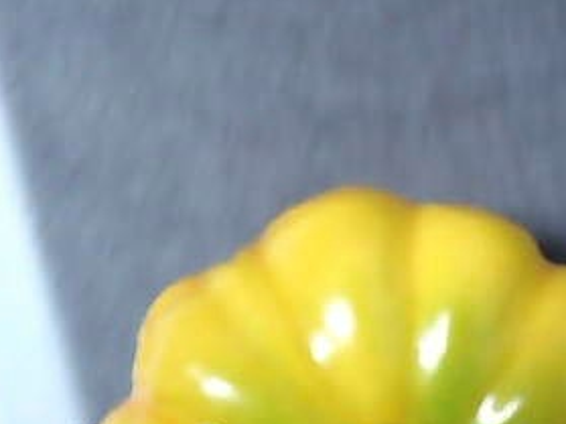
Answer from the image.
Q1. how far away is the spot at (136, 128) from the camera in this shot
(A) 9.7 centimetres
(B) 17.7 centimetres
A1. (B)

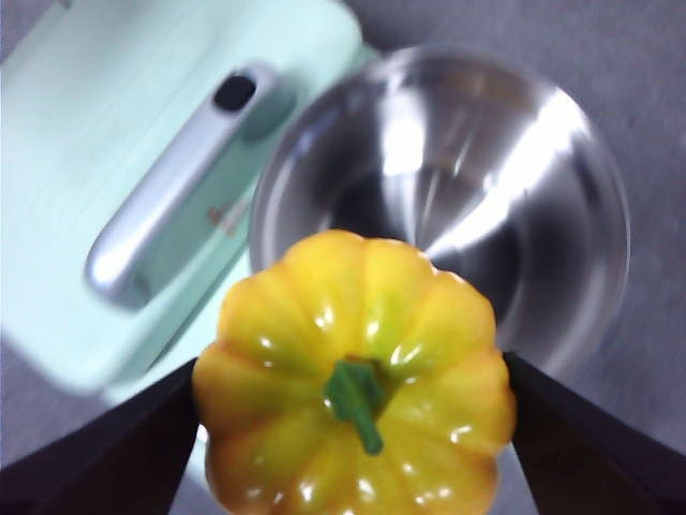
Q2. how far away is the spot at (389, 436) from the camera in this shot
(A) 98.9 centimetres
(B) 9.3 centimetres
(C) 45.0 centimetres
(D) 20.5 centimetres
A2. (B)

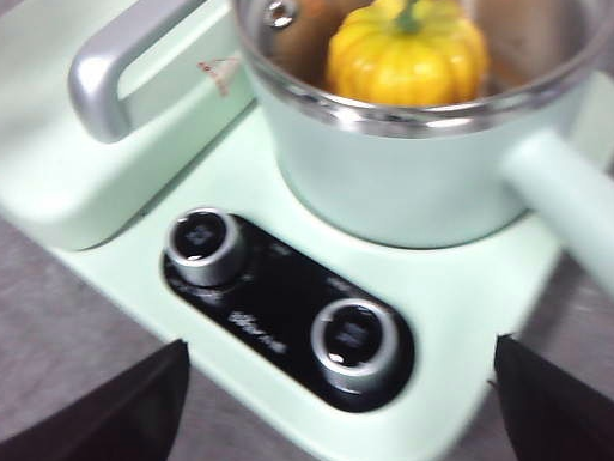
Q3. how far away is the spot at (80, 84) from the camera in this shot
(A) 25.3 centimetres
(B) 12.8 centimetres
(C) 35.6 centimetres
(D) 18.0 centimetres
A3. (A)

